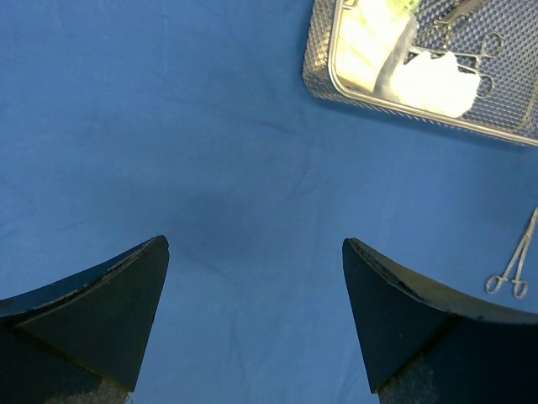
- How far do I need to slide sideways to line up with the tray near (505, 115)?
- The horizontal offset in the image from the tool tip to the tray near (505, 115) is 0.298 m to the right.
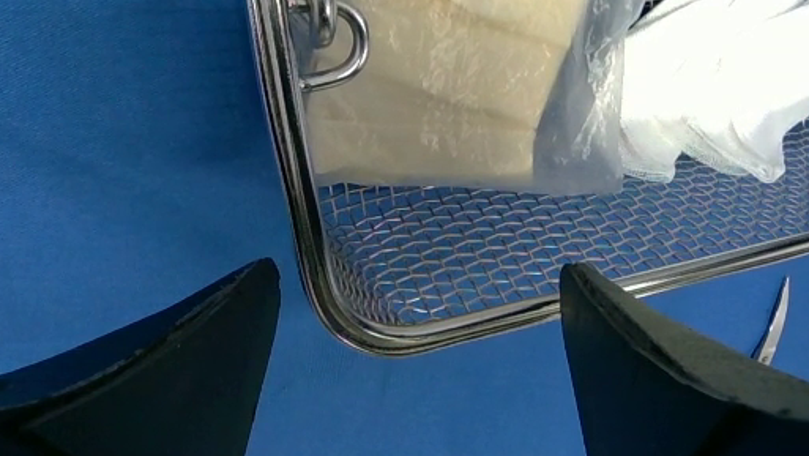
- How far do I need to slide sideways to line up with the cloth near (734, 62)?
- The horizontal offset in the image from the tool tip to the cloth near (734, 62) is 0.100 m to the right.
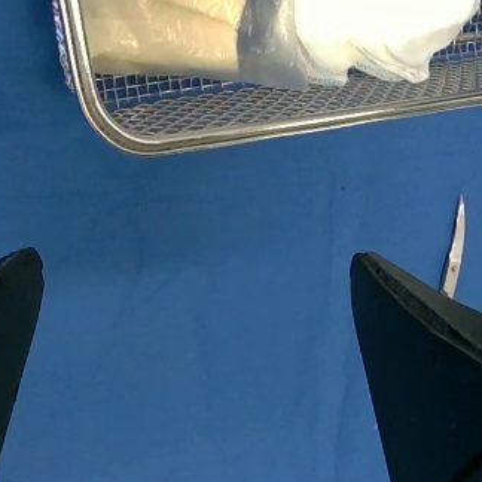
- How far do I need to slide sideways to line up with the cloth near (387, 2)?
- The horizontal offset in the image from the tool tip to the cloth near (387, 2) is 0.082 m to the right.
